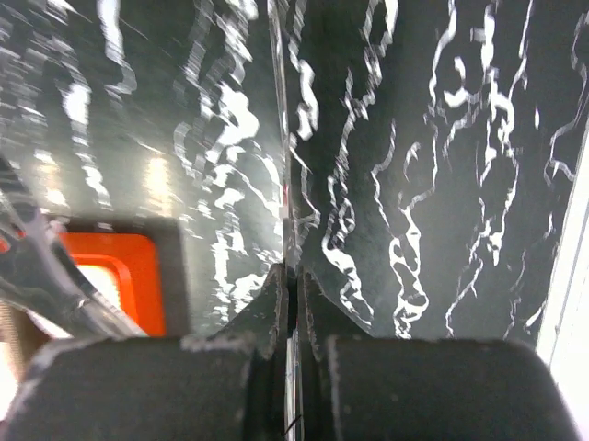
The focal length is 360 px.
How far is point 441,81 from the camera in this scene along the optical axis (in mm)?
257

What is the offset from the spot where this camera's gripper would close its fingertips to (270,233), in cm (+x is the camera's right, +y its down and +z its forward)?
(-2.1, -1.2, 14.9)

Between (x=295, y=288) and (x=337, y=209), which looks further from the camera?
(x=337, y=209)

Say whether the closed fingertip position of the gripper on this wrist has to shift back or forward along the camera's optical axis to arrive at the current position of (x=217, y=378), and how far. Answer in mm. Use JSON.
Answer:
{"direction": "back", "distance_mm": 116}

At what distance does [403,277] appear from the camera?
0.30 meters

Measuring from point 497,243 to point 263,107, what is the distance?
216 mm

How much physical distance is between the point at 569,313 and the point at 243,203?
294mm

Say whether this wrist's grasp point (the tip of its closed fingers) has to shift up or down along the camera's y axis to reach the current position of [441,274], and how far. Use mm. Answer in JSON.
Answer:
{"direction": "down", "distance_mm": 23}

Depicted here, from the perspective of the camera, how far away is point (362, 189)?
0.930ft

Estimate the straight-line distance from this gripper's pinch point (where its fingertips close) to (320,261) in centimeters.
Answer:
15.6

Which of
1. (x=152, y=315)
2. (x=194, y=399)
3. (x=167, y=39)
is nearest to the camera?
(x=194, y=399)

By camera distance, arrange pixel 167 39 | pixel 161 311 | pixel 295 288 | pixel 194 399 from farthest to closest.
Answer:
pixel 161 311 → pixel 167 39 → pixel 295 288 → pixel 194 399

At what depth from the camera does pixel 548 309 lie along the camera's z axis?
30.8cm

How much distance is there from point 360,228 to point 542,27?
0.19m

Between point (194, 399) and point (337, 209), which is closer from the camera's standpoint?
point (194, 399)

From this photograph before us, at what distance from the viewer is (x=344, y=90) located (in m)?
0.26

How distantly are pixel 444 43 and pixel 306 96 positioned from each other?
10.3 centimetres

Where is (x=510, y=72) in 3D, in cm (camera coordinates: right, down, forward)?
(15.1, -10.8, 25.3)

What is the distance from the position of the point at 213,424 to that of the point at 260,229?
0.27m

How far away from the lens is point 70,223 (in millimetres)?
304

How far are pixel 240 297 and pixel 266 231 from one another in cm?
6.6

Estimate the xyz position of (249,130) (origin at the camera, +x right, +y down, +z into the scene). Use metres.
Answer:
(-0.037, -0.072, 0.274)

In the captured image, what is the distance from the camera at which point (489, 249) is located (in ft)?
0.96

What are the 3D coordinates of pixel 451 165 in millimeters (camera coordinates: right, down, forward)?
(117, -45, 275)

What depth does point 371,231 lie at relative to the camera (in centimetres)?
29.4

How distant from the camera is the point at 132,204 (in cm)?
29.6
